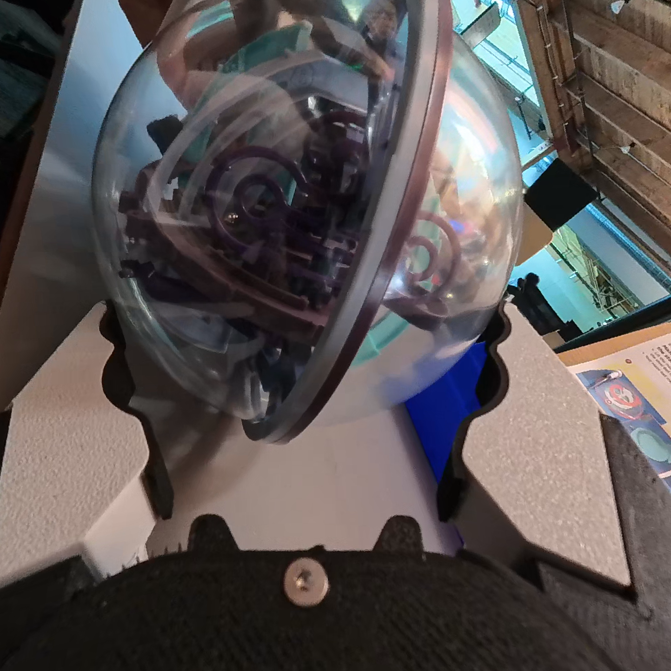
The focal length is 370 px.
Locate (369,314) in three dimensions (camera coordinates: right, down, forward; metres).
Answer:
(0.006, -0.005, 0.078)

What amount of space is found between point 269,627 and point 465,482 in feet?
0.13

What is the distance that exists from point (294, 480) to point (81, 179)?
0.19 meters

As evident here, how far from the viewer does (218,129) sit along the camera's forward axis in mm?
89

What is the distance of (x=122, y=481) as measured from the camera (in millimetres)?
64

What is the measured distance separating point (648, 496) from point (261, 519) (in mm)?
137

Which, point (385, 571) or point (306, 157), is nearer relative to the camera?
point (385, 571)

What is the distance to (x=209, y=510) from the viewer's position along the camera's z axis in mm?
145

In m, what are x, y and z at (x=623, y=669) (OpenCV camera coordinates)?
(0.034, 0.040, 0.051)

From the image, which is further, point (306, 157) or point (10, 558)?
point (306, 157)

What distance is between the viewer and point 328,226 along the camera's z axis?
0.09 m

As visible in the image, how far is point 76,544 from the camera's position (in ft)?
0.18

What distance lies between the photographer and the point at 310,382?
83 mm

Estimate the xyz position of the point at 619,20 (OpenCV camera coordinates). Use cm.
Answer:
(331.1, -373.9, 459.4)

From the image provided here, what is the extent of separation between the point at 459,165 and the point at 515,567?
82mm

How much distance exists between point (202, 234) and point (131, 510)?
0.202ft

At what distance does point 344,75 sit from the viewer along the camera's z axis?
8.6 centimetres

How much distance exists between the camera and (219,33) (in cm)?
9.4

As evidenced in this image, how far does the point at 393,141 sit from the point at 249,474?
0.487 ft

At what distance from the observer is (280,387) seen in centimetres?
9.5
